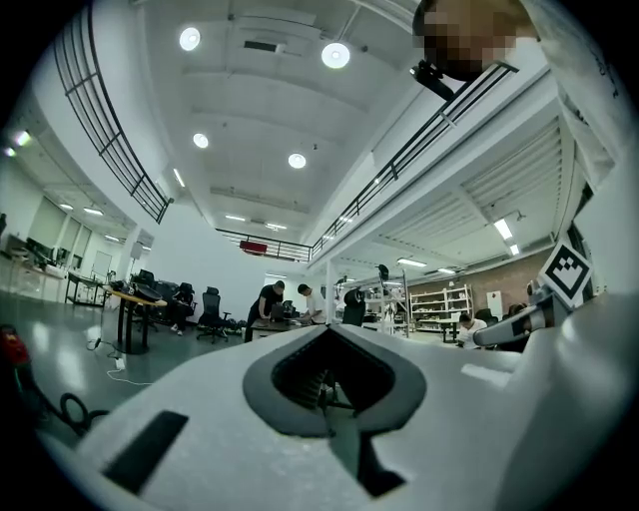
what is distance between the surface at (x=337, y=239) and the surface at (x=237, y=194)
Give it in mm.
5803 mm

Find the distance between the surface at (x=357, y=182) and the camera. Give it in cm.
473.4 cm

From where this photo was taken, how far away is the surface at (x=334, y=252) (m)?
3.876 m

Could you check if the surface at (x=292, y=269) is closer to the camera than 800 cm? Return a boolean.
true

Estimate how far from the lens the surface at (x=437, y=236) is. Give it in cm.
301.0 cm

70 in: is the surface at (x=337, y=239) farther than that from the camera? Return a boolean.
true

